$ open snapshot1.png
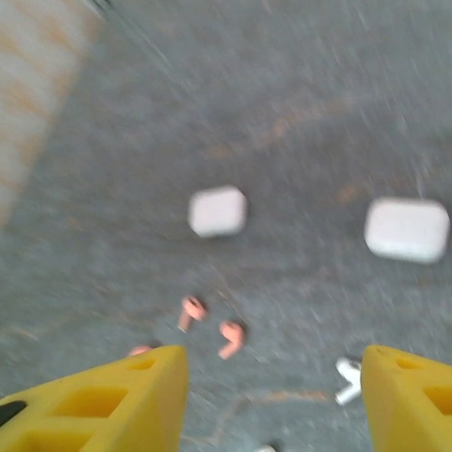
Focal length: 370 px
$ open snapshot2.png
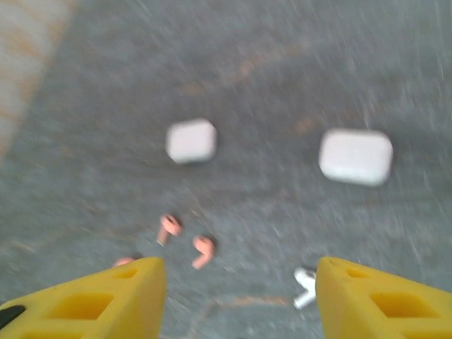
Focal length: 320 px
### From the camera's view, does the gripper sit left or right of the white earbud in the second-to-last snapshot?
left

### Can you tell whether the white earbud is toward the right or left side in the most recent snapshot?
right

